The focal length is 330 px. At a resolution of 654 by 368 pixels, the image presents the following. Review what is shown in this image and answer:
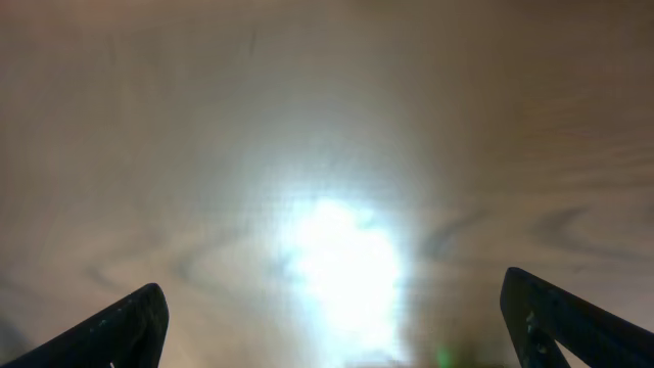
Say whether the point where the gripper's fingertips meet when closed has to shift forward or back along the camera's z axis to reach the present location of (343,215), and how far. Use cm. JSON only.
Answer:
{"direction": "forward", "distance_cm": 18.9}

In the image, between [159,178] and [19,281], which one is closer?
[159,178]

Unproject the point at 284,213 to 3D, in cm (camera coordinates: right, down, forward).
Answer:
(-3.4, 2.6, 28.8)

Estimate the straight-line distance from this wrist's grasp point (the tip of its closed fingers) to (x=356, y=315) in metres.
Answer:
0.246

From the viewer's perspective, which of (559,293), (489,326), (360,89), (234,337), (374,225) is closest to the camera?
(559,293)

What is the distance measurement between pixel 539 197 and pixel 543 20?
0.423 feet

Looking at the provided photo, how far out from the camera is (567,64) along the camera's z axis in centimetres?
22.5

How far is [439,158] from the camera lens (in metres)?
0.258

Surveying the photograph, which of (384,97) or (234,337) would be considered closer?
(384,97)

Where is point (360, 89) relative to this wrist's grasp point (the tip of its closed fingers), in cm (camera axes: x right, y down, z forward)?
(2.7, -10.4, 15.1)

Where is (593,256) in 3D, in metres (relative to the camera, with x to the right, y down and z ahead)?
(0.224, 0.061, 0.273)

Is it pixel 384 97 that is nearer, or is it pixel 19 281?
pixel 384 97

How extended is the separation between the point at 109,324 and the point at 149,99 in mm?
236

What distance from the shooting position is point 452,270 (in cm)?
29.2

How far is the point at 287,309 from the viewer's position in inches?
12.81

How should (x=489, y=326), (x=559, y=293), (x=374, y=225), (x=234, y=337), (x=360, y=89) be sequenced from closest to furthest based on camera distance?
(x=559, y=293) → (x=360, y=89) → (x=374, y=225) → (x=489, y=326) → (x=234, y=337)

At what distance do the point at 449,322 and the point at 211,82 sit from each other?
0.981ft

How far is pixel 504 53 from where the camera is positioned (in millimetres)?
227

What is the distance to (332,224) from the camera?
0.945 ft

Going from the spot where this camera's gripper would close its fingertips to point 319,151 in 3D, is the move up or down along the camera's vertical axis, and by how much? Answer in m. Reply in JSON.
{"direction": "up", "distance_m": 0.059}

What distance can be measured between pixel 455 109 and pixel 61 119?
321 millimetres

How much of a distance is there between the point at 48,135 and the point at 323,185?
24.3 cm

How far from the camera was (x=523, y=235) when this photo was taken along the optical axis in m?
0.273

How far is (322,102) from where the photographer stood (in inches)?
9.91

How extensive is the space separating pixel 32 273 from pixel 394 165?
1.266 feet

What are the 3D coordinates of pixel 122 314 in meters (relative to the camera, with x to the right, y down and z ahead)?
(-0.046, 0.030, 0.075)

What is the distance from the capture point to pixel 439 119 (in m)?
0.247
